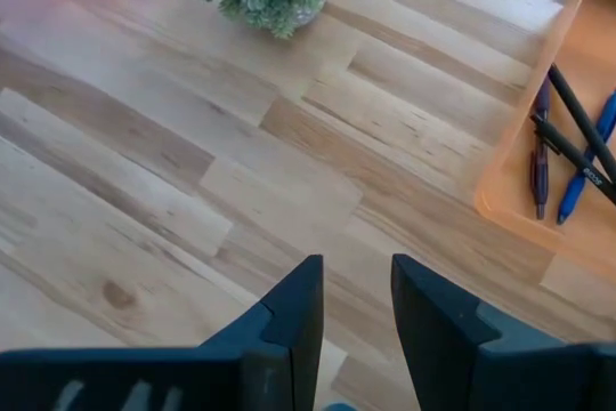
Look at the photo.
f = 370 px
**Please say if the black pen seen at (x=561, y=146) is on the left or right of the tool.**
Right.

**Work out how far left or right the blue pen seen at (x=609, y=115) is from the claw.**
Right by 24.0 cm.

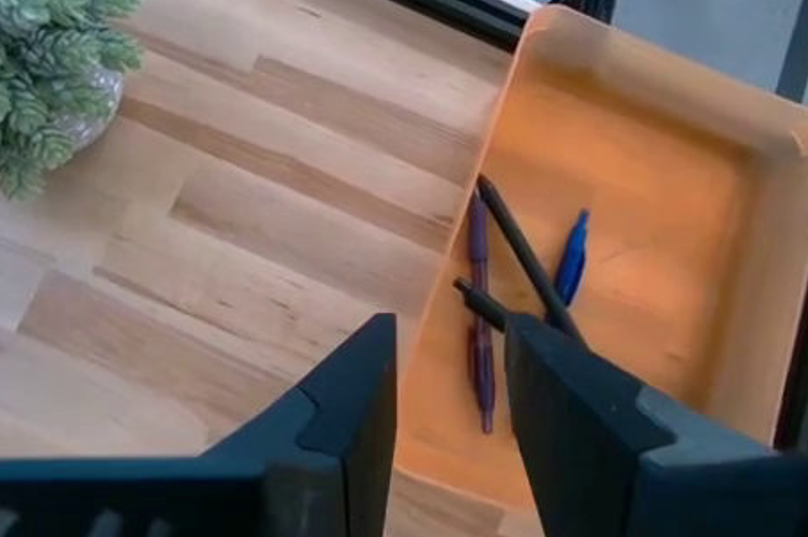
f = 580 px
**Please say if the orange bin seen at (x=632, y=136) is on the left or right of the tool.**
Right.

**Work out how far left or right the slim dark pen seen at (x=545, y=288) is from the claw.**
Right by 7.0 cm.

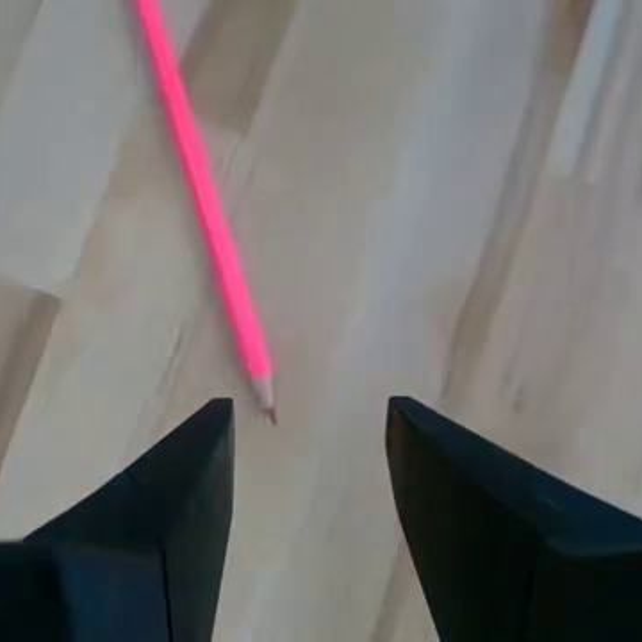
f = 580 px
**Please say if the pink pencil is on the left or right of the tool.**
Left.

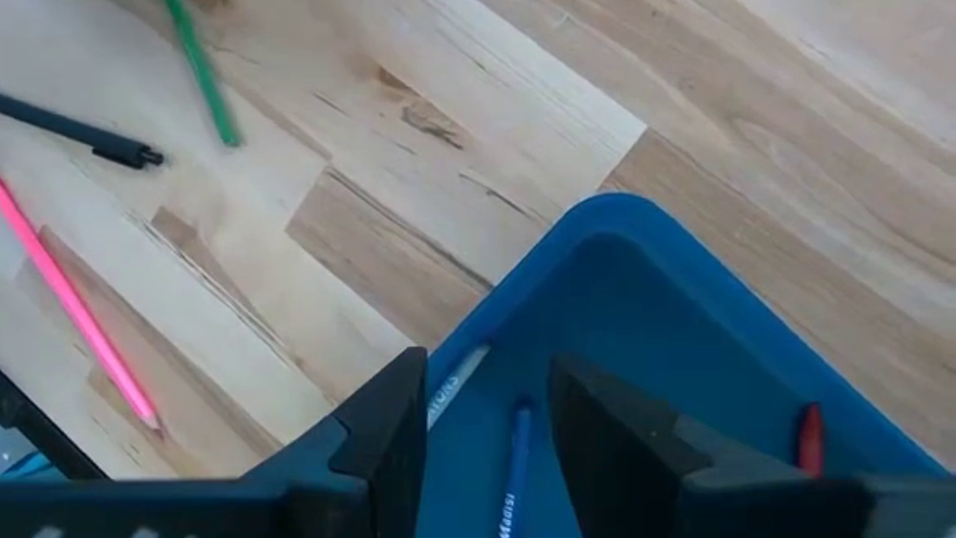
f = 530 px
**Please say if the blue pen is on the left or right of the tool.**
Right.

